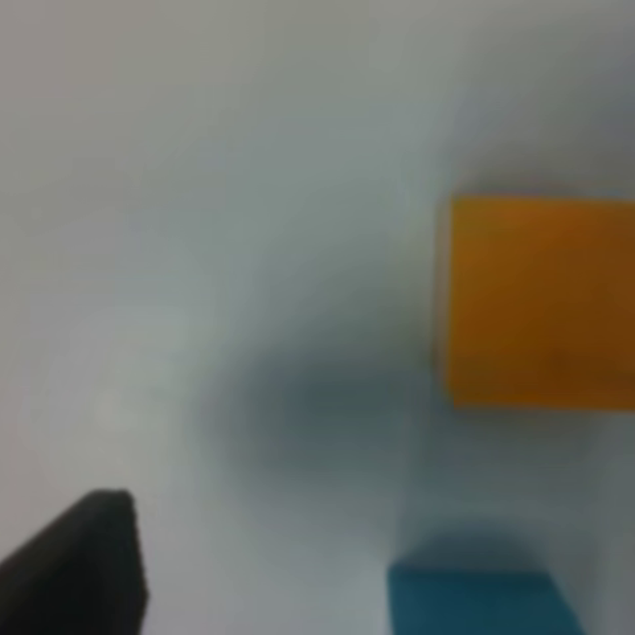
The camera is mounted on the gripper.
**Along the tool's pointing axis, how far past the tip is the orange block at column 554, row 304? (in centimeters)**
It's 4.2 centimeters.

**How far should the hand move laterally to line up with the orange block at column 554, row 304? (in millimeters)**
Estimate: 34 millimeters to the right.

